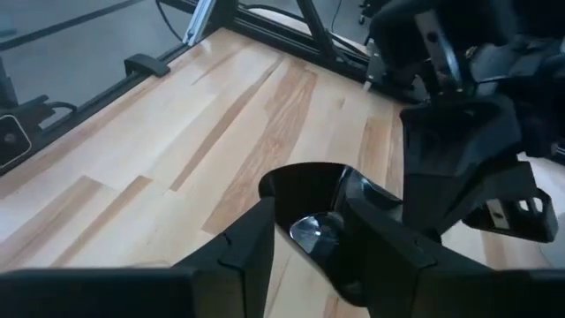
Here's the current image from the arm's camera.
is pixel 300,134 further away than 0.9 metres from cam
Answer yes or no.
no
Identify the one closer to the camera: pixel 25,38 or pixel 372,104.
pixel 372,104
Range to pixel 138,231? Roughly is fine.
approx. 0.26 metres
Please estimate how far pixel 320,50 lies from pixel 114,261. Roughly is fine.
approx. 0.49 metres
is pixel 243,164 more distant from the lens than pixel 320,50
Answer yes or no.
no
